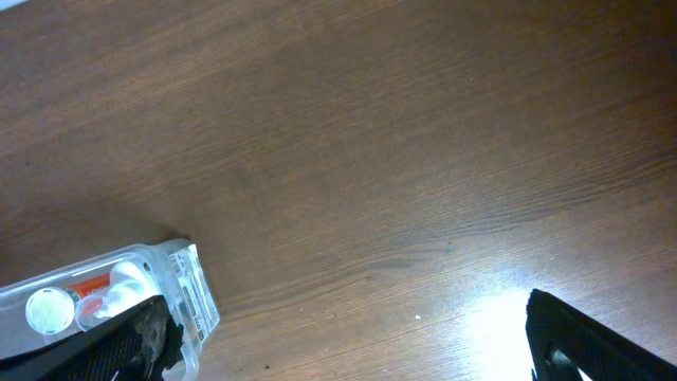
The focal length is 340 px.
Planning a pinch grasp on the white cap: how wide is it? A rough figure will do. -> I'd put it at 0.04 m.
